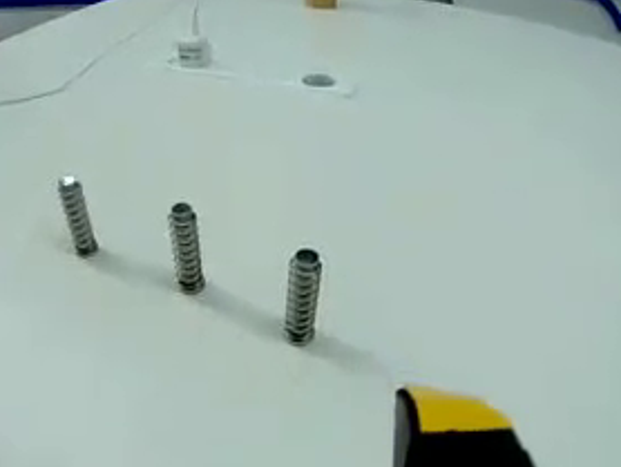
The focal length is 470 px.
> Which is farther away in this picture, the point at 18,7 or the point at 512,128?
the point at 18,7
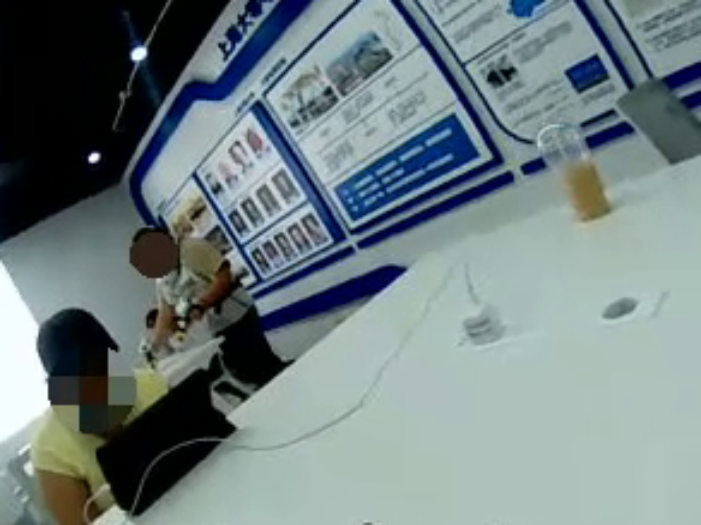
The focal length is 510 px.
> Which is farther away in this picture, the point at 198,171 or the point at 334,125?
the point at 198,171
